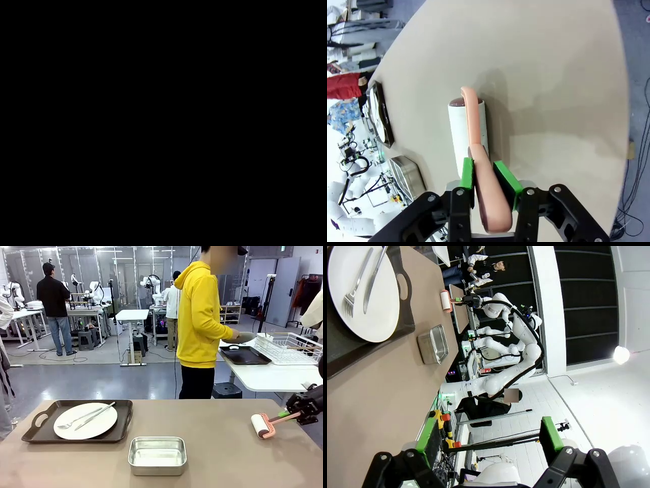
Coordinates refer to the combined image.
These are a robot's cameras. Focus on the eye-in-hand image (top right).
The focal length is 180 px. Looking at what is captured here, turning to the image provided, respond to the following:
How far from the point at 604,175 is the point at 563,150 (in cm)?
5.0

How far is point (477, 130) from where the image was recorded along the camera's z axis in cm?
18.0

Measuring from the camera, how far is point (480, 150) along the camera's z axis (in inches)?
6.38

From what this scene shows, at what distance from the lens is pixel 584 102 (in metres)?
0.15

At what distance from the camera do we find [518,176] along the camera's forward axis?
230 millimetres

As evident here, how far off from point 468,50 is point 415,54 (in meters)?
0.18

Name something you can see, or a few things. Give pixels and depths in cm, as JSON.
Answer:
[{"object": "roller", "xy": [462, 132], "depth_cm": 21.2}]

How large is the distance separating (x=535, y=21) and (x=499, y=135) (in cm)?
14.3

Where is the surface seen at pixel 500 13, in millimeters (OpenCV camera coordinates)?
(12, -125, 180)

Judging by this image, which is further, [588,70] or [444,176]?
[444,176]

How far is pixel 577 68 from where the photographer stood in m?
0.14

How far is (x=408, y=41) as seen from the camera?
35.8 cm

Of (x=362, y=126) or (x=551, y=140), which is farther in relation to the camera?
(x=362, y=126)

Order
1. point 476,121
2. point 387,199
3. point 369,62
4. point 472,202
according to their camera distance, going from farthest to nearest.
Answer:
point 369,62 → point 387,199 → point 476,121 → point 472,202

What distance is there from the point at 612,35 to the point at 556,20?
2.15 inches

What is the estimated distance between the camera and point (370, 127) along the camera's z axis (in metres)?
3.43

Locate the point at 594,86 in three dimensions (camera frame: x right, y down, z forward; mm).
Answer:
(90, -32, 136)

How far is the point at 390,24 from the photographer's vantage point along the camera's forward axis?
5.968 feet
